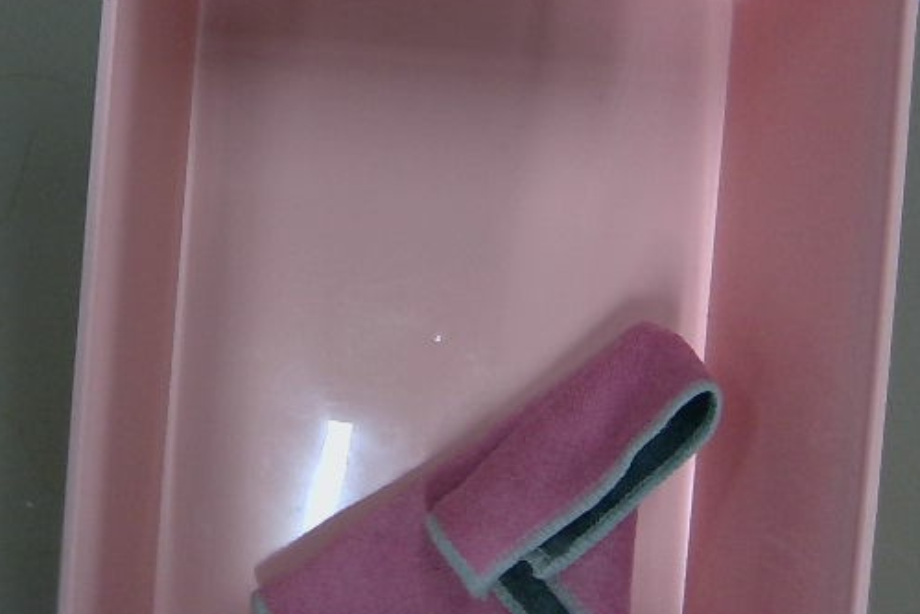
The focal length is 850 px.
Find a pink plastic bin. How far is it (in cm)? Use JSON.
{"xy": [452, 111], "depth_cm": 35.5}
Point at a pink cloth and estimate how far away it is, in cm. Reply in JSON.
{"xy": [518, 533], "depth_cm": 31.0}
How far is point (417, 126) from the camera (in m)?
0.355
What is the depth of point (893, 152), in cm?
26.2
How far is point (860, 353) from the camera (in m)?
0.269
